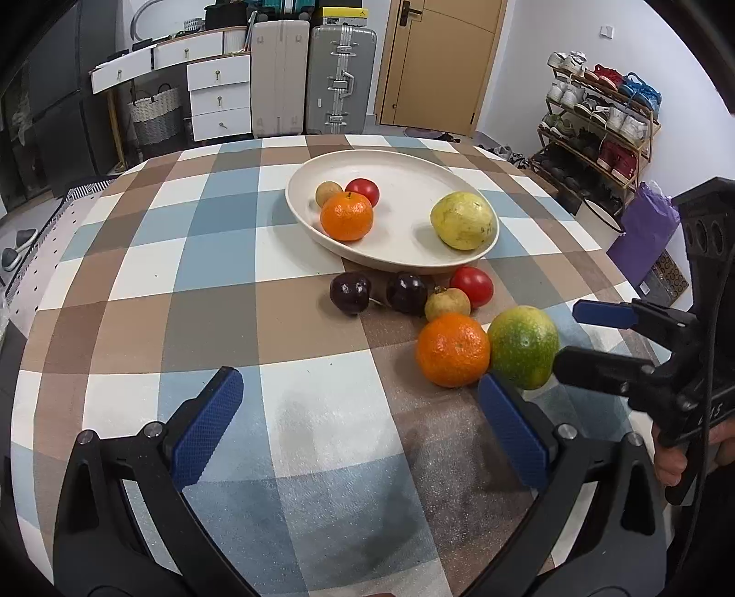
<question>camera to the spot at pixel [506, 137] distance pls
a: 2.26 metres b: 4.53 metres c: 9.06 metres</question>
<answer>a</answer>
<question>What depth would a depth sensor at the camera report for the spot at pixel [395, 222]?
a: 0.32 metres b: 0.07 metres c: 0.69 metres d: 0.15 metres</question>
<answer>a</answer>
<question>Using depth, how far is the spot at pixel [404, 123] from the spot at pixel [506, 137]?
a: 1.05 metres b: 0.53 metres</question>
<answer>a</answer>
<question>the spot at pixel [404, 123] or the spot at pixel [426, 477] nearer to camera
a: the spot at pixel [426, 477] b: the spot at pixel [404, 123]</question>
<answer>a</answer>
<question>If I'm looking through this camera, how far away is the spot at pixel [543, 113]?
a: 1.70 metres b: 1.08 metres c: 2.67 metres</question>
<answer>a</answer>
<question>If you stretched a string from the spot at pixel [460, 502] straight to the spot at pixel [426, 477], how long would it be?
a: 0.02 metres b: 0.03 metres</question>
<answer>b</answer>
<question>Please give distance of the spot at pixel [418, 115] from the spot at pixel [395, 222].
a: 5.59 metres b: 1.31 metres c: 2.70 metres d: 11.55 metres</question>
<answer>c</answer>
<question>Estimate the camera's range to the spot at pixel [460, 502].
a: 0.04 metres b: 0.02 metres c: 0.14 metres d: 0.07 metres</question>
<answer>c</answer>
